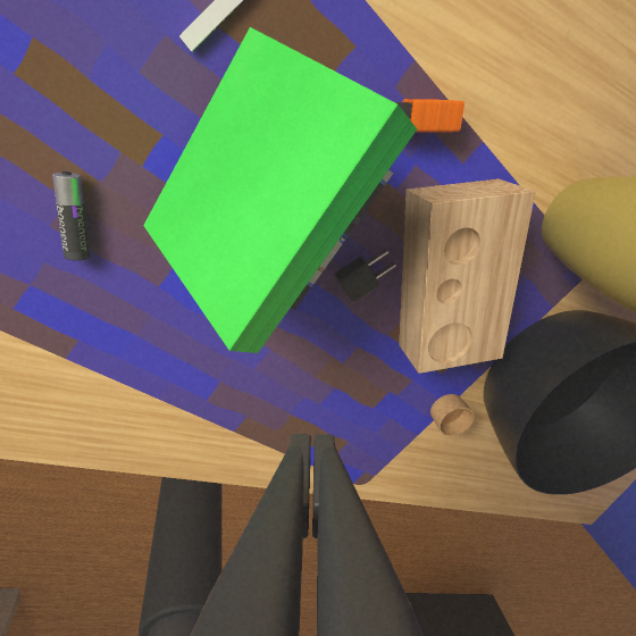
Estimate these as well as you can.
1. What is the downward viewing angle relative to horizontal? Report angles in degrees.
59
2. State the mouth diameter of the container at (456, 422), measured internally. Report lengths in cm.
3.3
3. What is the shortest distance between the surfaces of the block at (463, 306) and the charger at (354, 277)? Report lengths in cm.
1.0
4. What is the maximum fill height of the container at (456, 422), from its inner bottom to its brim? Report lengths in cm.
1.5
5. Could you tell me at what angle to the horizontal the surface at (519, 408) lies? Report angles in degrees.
84
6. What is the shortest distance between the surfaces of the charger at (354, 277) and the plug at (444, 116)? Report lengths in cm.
7.9
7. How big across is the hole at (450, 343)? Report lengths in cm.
3.6
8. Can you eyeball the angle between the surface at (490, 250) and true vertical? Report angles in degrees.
90
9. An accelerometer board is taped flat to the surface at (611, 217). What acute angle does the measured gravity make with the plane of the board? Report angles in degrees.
4
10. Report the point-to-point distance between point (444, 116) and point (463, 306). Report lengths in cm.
12.6
